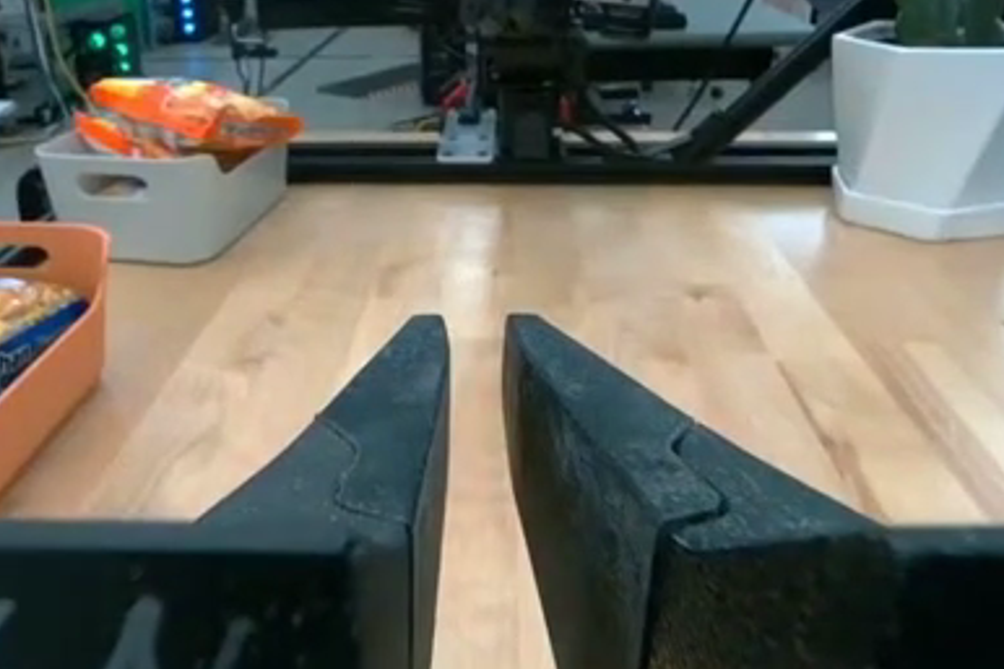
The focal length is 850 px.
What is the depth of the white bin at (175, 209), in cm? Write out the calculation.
Real size: about 16.4 cm
Edge pixels: (50, 192), (267, 208)
Size in pixels = sqrt((267 - 50)^2 + (208 - 192)^2) = 218 px
Depth = focal length * real size / size in pixels = 850 * 16.4 / 218 = 63.9 cm
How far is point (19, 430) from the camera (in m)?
0.37
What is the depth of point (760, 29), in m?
1.07
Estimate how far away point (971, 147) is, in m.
0.57
